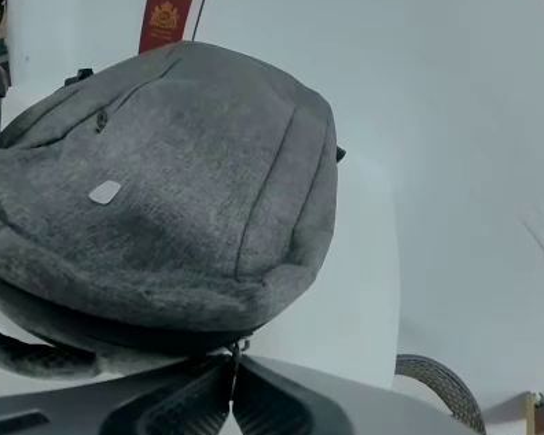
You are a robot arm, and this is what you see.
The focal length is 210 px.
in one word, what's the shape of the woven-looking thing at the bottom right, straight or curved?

curved

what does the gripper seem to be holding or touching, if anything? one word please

zipper

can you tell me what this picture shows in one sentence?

a grey fabric backpack sits on a white table in front of a black gripper, with part of a dark red passport-like booklet visible behind it.

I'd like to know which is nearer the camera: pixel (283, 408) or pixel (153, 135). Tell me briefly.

Pixel (283, 408), it seems.

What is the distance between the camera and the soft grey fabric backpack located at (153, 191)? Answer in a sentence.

I'd estimate 129 millimetres.

